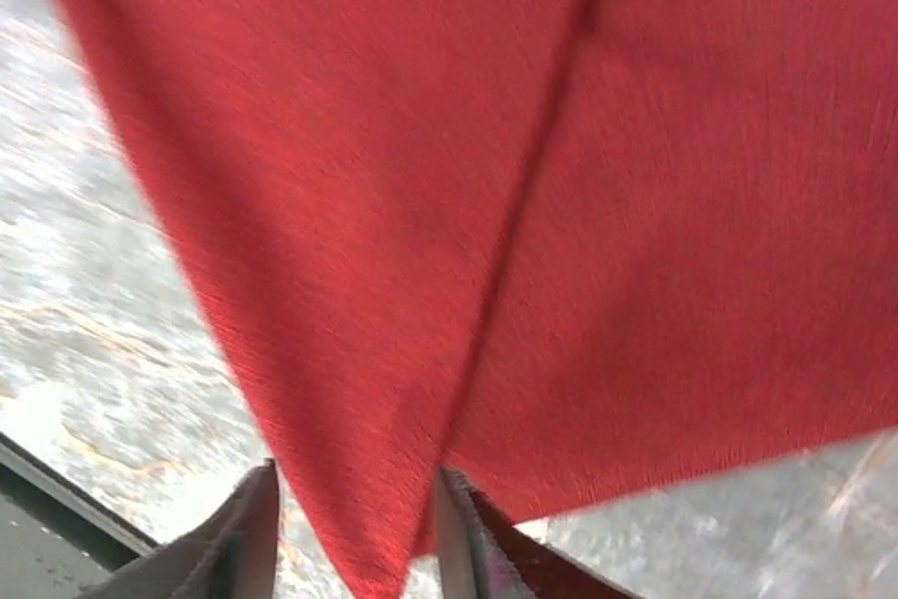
Question: how far sideways is the cloth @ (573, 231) from the tool tip
A) right by 5.2 cm
B) left by 5.2 cm
Answer: A

Question: How far should I advance the hand so its fingertips are level with the cloth?
A) 9.0 cm
B) 15.0 cm
C) 5.4 cm
D) 3.3 cm
Answer: C

